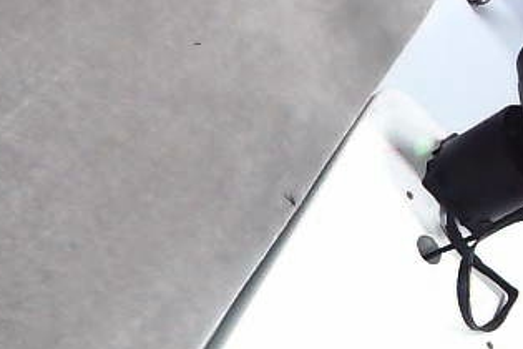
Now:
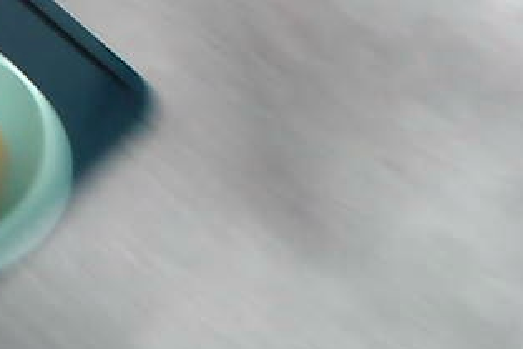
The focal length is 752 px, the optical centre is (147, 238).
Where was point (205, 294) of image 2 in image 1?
[22, 48]
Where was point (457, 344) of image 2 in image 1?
[271, 135]
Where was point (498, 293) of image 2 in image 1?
[314, 96]
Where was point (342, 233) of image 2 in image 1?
[171, 17]
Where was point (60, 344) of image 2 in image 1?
out of view
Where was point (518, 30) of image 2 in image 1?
out of view
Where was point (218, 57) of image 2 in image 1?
out of view
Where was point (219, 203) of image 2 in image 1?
out of view
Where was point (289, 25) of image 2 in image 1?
out of view
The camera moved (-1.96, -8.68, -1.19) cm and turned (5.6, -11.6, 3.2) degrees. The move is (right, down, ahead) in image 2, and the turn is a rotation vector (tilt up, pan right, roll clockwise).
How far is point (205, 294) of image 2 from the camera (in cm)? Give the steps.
In image 1: (22, 48)
Lens distortion: small
With the camera's turn undone = (22, 48) rotated by (-5.6, 11.6, -3.2) degrees = (168, 130)
Disparity in y = 130 - 294 = -164 px
Pixels from centre = 130 - 238 = -108 px
Depth = (focal length * move down - pixels from centre * move ahead) / disparity = (752 * (-8.68) - (-108) * (-1.19)) / (-164) = (-6527.36 - 128.52) / (-164) = -6655.88 / (-164) = 40.6 cm
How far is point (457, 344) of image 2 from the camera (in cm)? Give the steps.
In image 1: (271, 135)
Lens distortion: small
With the camera's turn undone = (271, 135) rotated by (-5.6, 11.6, -3.2) degrees = (429, 194)
Disparity in y = 194 - 344 = -150 px
Pixels from centre = 194 - 238 = -44 px
Depth = (focal length * move down - pixels from centre * move ahead) / disparity = (752 * (-8.68) - (-44) * (-1.19)) / (-150) = (-6527.36 - 52.36) / (-150) = -6579.72 / (-150) = 43.9 cm
